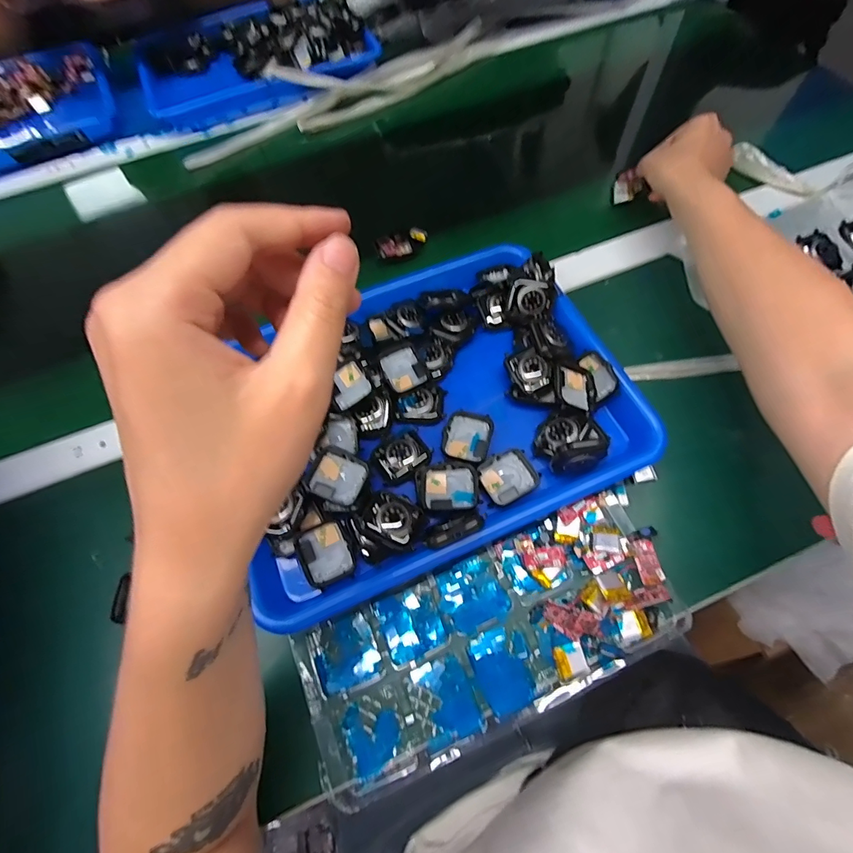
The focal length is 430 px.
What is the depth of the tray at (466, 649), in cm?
29.7
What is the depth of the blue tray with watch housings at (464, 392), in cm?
35.6
